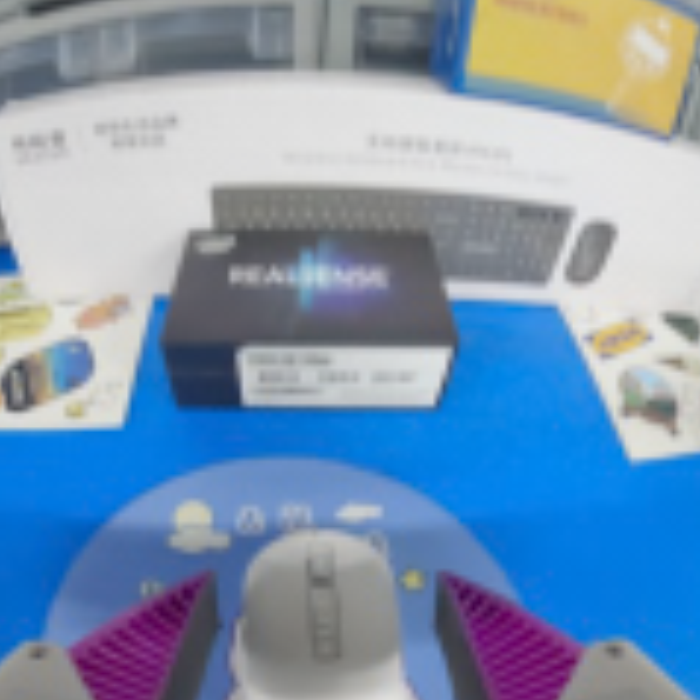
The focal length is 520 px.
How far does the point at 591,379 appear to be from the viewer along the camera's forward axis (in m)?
0.30

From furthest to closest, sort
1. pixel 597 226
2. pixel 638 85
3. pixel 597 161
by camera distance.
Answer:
1. pixel 597 226
2. pixel 597 161
3. pixel 638 85

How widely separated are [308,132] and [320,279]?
0.259 feet

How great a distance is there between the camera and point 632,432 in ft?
0.91

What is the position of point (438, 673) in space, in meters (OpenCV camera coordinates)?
(0.038, 0.132, 0.179)

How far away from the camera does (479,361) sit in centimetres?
30.6

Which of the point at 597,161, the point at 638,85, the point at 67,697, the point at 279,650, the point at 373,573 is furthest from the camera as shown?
the point at 597,161

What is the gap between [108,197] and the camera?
26.8 cm

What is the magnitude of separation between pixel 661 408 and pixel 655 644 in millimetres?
156

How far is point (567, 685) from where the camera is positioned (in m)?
0.08

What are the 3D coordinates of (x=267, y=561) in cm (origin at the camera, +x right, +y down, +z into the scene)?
(-3.0, 7.7, 17.6)

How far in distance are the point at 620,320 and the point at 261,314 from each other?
264mm

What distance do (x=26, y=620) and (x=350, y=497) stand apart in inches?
6.59

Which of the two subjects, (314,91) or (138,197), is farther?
(138,197)

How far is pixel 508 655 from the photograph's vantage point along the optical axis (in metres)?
0.10

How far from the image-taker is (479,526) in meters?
0.23

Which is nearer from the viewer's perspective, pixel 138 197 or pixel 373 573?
pixel 373 573

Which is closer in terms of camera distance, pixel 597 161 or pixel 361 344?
pixel 361 344

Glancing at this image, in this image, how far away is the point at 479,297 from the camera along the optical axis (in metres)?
0.34

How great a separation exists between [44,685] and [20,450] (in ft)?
0.67

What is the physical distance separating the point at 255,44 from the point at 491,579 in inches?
12.49

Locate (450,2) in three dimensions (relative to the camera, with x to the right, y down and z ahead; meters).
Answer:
(0.055, -0.184, 0.222)

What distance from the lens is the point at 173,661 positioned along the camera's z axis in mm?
97
